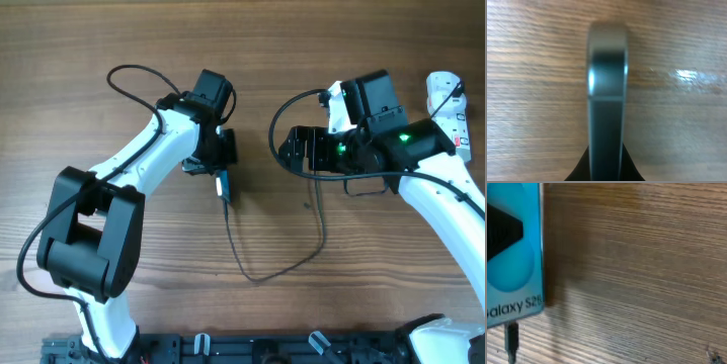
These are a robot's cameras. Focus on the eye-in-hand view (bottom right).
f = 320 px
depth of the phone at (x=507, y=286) It's roughly 260 mm from the lens.
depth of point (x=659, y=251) It's roughly 247 mm from the lens.
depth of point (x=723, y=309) It's roughly 232 mm from the lens.
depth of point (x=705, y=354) It's roughly 241 mm from the lens.
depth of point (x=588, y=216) It's roughly 270 mm from the lens.
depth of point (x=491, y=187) It's roughly 240 mm from the lens.
